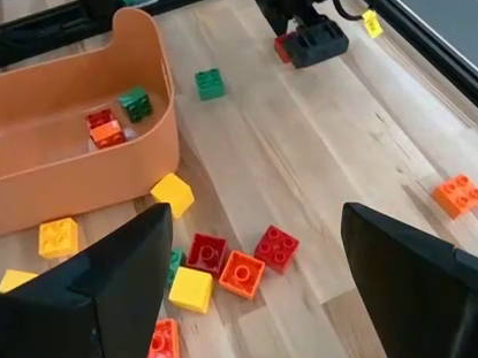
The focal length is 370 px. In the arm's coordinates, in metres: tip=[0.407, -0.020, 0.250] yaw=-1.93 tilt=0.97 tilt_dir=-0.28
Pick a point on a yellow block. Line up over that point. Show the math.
Yellow block: pixel (189, 296)
Going straight down, the gripper lands at: (271, 345)
Gap right in the image ≈ -0.067 m
Gap up in the image ≈ 0.034 m
Image right, in the arm's axes = (cos(yaw), sin(yaw)) = (cos(-1.93), sin(-1.93)) = (-0.352, -0.936)
Image up, in the arm's axes = (-sin(yaw), cos(yaw)) = (0.936, -0.352)
Move = gap right · image right + gap up · image up = -0.067 · (-0.352, -0.936) + 0.034 · (0.936, -0.352) = (0.055, 0.051) m
Goal = tip + move = (0.407, -0.020) + (0.055, 0.051) = (0.462, 0.031) m
Distance to move = √(0.055² + 0.051²) = 0.075 m
Already lined up (within 0.02 m)? 0.075 ≥ 0.02, so no
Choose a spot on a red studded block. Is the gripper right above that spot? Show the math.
Red studded block: pixel (277, 249)
Going straight down, the gripper lands at: (271, 345)
Gap right in the image ≈ 0.010 m
Gap up in the image ≈ 0.078 m
Image right, in the arm's axes = (cos(yaw), sin(yaw)) = (cos(-1.93), sin(-1.93)) = (-0.352, -0.936)
Image up, in the arm's axes = (-sin(yaw), cos(yaw)) = (0.936, -0.352)
Move = gap right · image right + gap up · image up = 0.010 · (-0.352, -0.936) + 0.078 · (0.936, -0.352) = (0.069, -0.037) m
Goal = tip + move = (0.407, -0.020) + (0.069, -0.037) = (0.476, -0.057) m
Distance to move = √(0.069² + (-0.037)²) = 0.078 m
Lined up (within 0.02 m)? 0.078 ≥ 0.02, so no
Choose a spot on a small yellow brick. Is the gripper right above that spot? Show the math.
Small yellow brick: pixel (171, 191)
Going straight down, the gripper lands at: (271, 345)
Gap right in the image ≈ -0.091 m
Gap up in the image ≈ 0.135 m
Image right, in the arm's axes = (cos(yaw), sin(yaw)) = (cos(-1.93), sin(-1.93)) = (-0.352, -0.936)
Image up, in the arm's axes = (-sin(yaw), cos(yaw)) = (0.936, -0.352)
Move = gap right · image right + gap up · image up = -0.091 · (-0.352, -0.936) + 0.135 · (0.936, -0.352) = (0.158, 0.038) m
Goal = tip + move = (0.407, -0.020) + (0.158, 0.038) = (0.565, 0.018) m
Distance to move = √(0.158² + 0.038²) = 0.163 m
Lined up (within 0.02 m)? 0.163 ≥ 0.02, so no
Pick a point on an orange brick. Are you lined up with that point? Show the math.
Orange brick: pixel (457, 195)
Going straight down, the gripper lands at: (271, 345)
Gap right in the image ≈ 0.186 m
Gap up in the image ≈ 0.125 m
Image right, in the arm's axes = (cos(yaw), sin(yaw)) = (cos(-1.93), sin(-1.93)) = (-0.352, -0.936)
Image up, in the arm's axes = (-sin(yaw), cos(yaw)) = (0.936, -0.352)
Move = gap right · image right + gap up · image up = 0.186 · (-0.352, -0.936) + 0.125 · (0.936, -0.352) = (0.052, -0.218) m
Goal = tip + move = (0.407, -0.020) + (0.052, -0.218) = (0.459, -0.238) m
Distance to move = √(0.052² + (-0.218)²) = 0.224 m
Lined up (within 0.02 m)? 0.224 ≥ 0.02, so no
